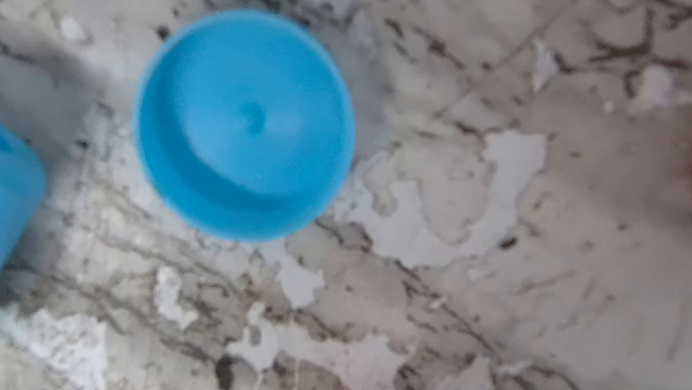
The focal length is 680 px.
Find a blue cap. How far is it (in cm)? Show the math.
Pixel: (241, 98)
Edges: (186, 28), (304, 225)
Span in pixels = √((304 − 186)² + (225 − 28)²) = 230 px
Actual span ≈ 2.6 cm
Distance = focal length × actual span ÷ span in pixels = 680 × 2.6 ÷ 230 = 7.7 cm
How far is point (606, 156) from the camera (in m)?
0.091
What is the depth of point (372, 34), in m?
0.085
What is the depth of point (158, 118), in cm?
8.3
